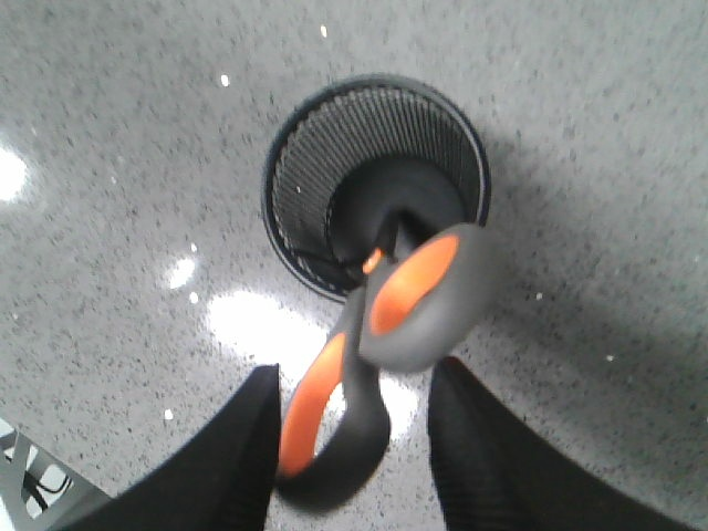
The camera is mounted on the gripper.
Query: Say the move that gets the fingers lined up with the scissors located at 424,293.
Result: 1.1 centimetres right; 2.9 centimetres up
